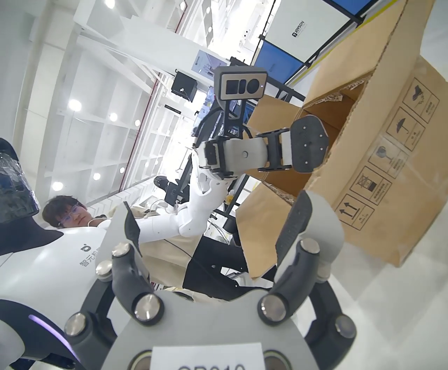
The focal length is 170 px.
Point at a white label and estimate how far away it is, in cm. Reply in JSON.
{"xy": [246, 356], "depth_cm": 4.7}
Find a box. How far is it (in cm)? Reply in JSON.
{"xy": [380, 100], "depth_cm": 18.4}
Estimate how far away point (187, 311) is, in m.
0.058
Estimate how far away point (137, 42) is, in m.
3.466
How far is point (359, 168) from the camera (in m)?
0.200
